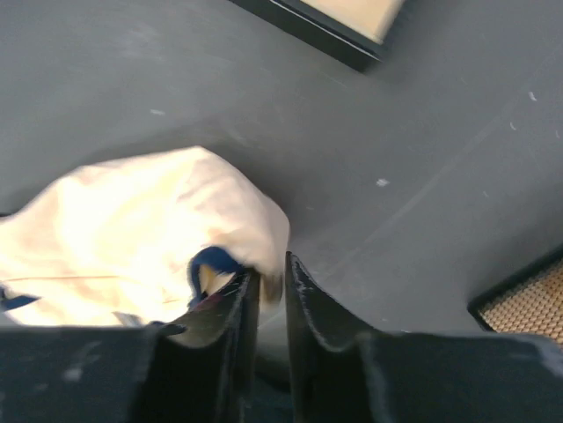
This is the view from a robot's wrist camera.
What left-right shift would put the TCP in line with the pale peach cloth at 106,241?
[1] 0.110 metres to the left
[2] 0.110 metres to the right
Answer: 1
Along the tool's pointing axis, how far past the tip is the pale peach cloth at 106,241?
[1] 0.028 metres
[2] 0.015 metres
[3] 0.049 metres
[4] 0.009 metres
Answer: 3
